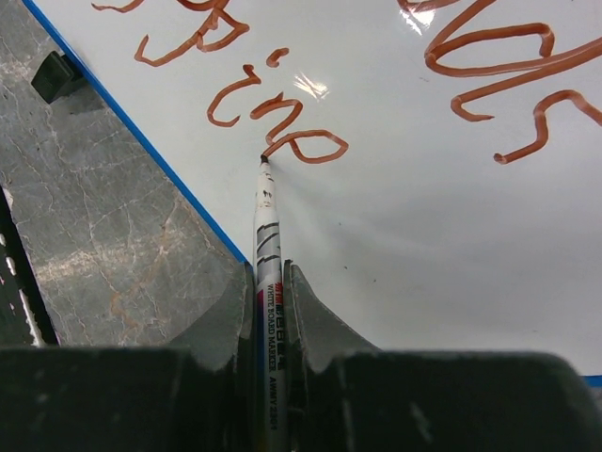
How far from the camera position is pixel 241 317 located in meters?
0.090

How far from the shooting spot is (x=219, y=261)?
0.248m

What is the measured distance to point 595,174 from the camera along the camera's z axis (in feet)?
0.422

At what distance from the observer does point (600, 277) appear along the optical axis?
0.146 meters

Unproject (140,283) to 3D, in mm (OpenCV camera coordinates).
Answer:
(-98, 35, 242)

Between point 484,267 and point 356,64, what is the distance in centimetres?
9.2

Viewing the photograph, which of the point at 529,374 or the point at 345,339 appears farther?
the point at 345,339

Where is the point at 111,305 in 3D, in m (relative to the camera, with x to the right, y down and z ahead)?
(-0.117, 0.049, 0.242)

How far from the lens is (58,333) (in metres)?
0.240

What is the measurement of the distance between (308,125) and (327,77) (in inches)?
0.83

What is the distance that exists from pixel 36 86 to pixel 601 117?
0.233 meters

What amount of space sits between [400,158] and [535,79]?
48 millimetres

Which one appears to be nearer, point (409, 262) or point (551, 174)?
point (551, 174)

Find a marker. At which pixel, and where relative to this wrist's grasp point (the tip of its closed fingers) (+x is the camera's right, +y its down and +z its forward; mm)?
(265, 236), offset (-2, -13, -5)

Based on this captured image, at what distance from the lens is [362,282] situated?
7.75 inches

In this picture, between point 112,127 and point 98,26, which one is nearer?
point 98,26

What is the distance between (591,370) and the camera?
0.556 ft

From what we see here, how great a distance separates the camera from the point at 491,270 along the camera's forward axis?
0.163m
